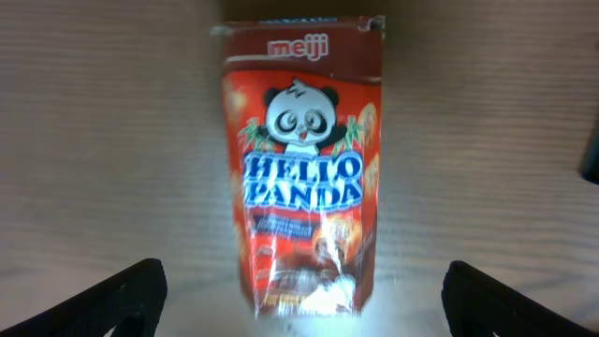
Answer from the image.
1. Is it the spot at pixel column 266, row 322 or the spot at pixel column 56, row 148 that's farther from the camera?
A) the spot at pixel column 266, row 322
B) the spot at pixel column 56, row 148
A
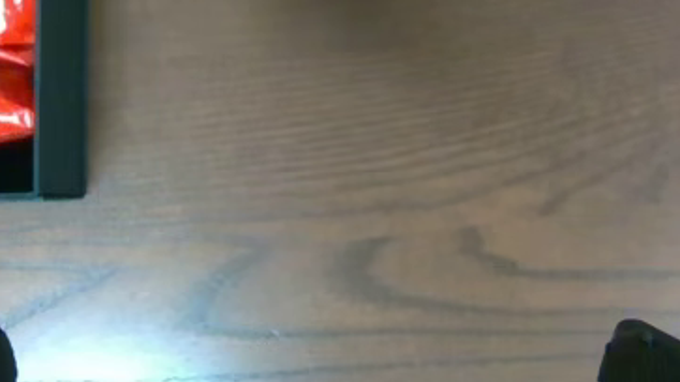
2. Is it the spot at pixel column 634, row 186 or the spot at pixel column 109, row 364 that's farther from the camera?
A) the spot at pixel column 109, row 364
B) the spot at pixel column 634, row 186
B
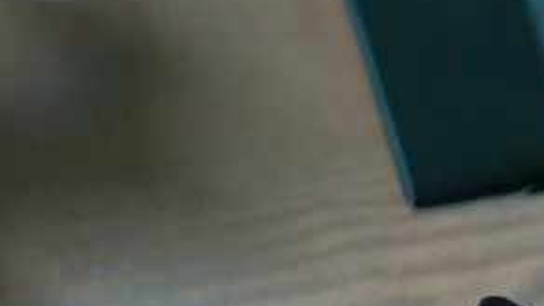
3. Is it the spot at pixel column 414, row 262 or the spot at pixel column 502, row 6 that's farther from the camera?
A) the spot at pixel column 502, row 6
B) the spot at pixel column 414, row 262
B
